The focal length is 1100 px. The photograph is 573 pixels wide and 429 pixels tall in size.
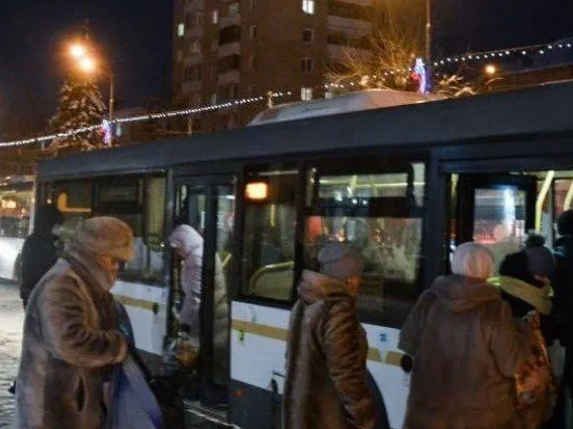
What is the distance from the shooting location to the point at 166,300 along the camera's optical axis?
34.4ft

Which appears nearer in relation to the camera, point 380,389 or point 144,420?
point 144,420

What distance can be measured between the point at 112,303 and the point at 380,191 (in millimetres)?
2582

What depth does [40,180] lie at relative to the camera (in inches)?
548

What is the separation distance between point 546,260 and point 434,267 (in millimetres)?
686

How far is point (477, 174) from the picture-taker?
6609mm

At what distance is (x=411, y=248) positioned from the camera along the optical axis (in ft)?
22.8

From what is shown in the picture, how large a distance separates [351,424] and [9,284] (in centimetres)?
2733

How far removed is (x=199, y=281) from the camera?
9931 millimetres

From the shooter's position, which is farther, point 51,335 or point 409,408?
point 409,408

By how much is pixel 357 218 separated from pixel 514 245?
111cm

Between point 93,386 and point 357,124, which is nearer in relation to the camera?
point 93,386

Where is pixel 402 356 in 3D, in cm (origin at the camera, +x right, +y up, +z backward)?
(74, -91, -696)

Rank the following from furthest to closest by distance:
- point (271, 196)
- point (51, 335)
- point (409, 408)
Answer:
point (271, 196) > point (409, 408) > point (51, 335)

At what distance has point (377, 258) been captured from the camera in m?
7.31

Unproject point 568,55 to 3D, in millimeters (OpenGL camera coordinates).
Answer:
(13671, 7738, -53197)

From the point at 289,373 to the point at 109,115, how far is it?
87.5 feet

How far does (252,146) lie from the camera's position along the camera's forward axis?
8985mm

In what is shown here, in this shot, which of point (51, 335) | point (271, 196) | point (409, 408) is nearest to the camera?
point (51, 335)

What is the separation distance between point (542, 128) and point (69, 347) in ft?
9.18

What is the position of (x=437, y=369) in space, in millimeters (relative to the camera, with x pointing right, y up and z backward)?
(789, -815, -5727)

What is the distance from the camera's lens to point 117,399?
17.3 feet

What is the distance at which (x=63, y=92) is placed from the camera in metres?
68.1
